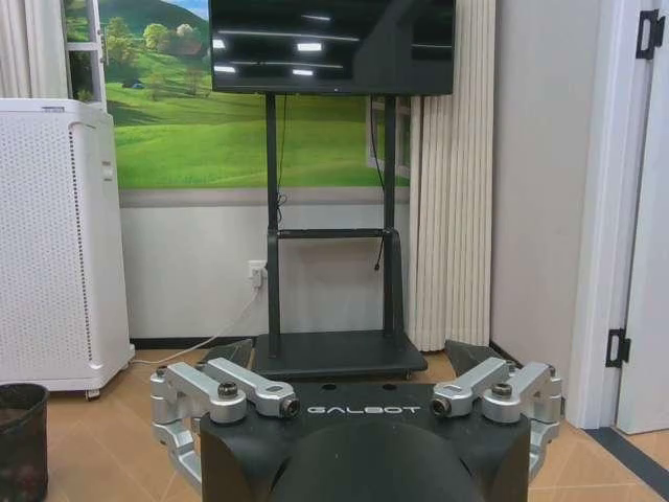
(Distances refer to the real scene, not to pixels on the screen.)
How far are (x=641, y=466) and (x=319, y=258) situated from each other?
1373 mm

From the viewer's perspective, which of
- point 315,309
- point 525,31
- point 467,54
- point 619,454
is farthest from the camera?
point 315,309

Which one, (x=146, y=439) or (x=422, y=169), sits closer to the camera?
(x=146, y=439)

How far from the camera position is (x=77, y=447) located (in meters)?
1.239

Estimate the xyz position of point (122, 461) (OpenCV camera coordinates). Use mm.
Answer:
(-594, 598, 1172)

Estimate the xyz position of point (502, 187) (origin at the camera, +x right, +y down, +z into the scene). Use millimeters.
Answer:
(764, -295, 1794)

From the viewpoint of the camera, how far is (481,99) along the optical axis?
5.763 ft

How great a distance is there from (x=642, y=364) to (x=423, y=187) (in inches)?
39.60

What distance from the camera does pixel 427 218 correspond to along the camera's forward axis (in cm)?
182.4

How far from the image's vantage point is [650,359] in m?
1.265

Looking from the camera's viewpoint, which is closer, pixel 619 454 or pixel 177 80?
pixel 619 454

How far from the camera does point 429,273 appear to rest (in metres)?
1.863

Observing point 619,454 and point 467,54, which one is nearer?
point 619,454

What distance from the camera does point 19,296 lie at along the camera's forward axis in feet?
4.610

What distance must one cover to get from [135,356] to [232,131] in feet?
3.734

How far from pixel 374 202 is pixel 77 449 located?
147.5cm

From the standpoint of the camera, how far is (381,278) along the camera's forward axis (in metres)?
2.010

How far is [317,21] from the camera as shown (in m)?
1.566

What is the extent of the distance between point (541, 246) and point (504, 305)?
1.311 feet

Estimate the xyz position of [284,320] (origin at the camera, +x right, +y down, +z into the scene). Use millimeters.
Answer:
(-216, 324, 2016)

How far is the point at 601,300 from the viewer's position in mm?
1256

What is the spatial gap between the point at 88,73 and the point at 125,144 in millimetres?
337

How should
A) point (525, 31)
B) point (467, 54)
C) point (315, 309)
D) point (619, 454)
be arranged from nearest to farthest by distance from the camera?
point (619, 454), point (525, 31), point (467, 54), point (315, 309)
